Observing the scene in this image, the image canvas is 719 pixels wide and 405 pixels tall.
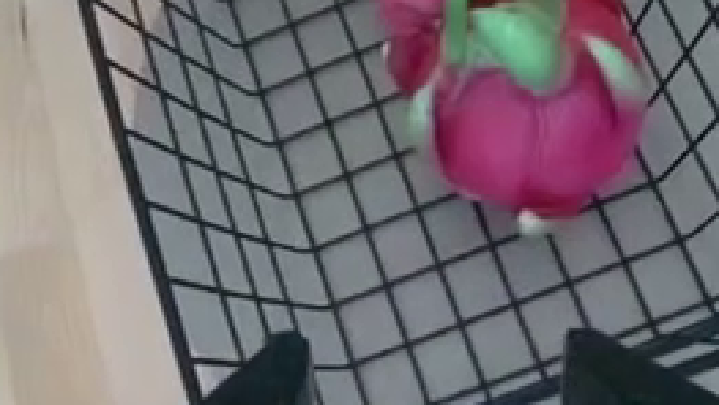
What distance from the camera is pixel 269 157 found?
1.402ft

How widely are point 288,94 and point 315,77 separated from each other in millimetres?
16

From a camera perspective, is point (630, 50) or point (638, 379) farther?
point (630, 50)

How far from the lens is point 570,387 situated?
0.10m

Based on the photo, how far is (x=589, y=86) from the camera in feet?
0.98

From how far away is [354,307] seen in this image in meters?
0.40

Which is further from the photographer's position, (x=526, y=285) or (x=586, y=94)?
(x=526, y=285)

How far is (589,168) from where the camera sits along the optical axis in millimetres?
318

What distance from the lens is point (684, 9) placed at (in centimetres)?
41.5

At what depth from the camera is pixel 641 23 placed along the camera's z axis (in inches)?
16.51

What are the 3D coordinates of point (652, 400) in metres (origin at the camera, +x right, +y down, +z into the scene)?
(0.028, 0.019, 0.084)

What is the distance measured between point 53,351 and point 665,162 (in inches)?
11.70

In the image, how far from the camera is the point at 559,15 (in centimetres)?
27.6

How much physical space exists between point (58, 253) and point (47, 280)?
14 mm

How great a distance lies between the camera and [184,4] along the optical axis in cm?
46.2

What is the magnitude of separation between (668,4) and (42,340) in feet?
1.11

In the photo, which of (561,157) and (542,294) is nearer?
(561,157)

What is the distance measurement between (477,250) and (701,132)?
11.2cm

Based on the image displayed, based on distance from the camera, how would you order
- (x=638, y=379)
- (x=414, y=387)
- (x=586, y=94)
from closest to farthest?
(x=638, y=379) < (x=586, y=94) < (x=414, y=387)

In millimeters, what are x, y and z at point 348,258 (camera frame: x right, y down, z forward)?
(-5, 26, 406)

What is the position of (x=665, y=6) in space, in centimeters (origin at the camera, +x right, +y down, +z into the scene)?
(14.3, -9.1, 41.7)

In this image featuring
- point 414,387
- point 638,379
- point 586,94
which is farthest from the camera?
point 414,387

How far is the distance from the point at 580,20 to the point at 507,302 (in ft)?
0.45
